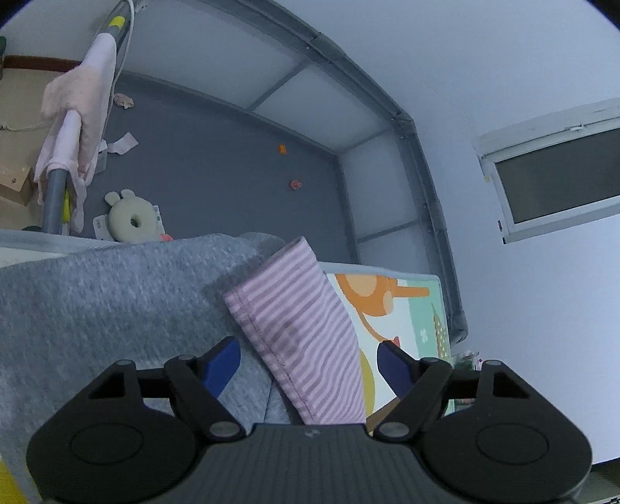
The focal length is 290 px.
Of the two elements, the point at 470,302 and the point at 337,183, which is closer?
the point at 470,302

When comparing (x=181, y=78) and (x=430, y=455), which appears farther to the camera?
(x=181, y=78)

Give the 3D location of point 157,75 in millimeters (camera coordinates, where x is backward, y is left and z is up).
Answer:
(-879, 644, 832)

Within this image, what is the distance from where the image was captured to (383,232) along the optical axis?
1.60 meters

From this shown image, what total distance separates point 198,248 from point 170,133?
3.494 ft

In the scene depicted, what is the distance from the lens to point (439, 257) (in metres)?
1.37

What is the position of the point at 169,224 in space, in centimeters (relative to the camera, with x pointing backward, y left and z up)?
(-93.7, 50.3, 17.6)

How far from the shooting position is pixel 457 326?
4.169 feet

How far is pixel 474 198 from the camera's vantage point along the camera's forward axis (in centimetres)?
129.2

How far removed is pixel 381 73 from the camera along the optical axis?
1.08 m

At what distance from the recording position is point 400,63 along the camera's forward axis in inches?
39.70

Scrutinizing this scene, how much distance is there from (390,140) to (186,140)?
1146 mm

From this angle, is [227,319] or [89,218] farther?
[89,218]

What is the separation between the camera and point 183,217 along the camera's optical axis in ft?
3.24

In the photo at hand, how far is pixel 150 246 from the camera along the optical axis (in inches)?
7.12

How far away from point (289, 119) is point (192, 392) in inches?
61.74

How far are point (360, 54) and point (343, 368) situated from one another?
1.26 metres

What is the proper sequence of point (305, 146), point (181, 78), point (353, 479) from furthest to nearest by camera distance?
point (305, 146) > point (181, 78) > point (353, 479)

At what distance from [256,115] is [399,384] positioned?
4.915 feet

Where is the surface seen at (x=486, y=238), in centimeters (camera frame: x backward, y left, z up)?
(-124.7, -87.5, 17.5)

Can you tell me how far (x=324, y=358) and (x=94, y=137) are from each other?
0.41 m

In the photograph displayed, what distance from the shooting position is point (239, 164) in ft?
4.04

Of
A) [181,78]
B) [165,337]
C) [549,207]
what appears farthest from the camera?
[549,207]
